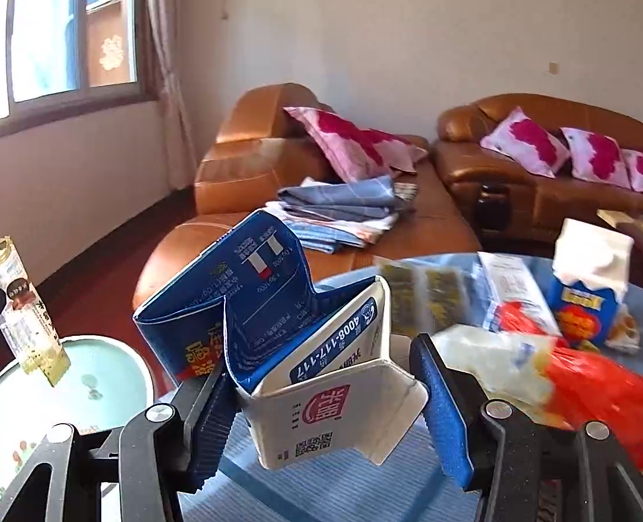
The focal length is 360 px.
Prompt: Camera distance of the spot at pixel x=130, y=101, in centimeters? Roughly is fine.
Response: 196

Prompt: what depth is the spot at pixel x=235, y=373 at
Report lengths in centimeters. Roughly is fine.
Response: 10

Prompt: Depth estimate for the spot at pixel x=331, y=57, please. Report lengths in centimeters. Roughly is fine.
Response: 230

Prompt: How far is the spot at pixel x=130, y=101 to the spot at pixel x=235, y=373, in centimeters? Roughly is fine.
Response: 249

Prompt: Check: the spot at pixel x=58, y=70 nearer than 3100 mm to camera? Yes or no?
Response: Yes.

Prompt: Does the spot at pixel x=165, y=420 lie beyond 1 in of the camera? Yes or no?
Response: Yes.

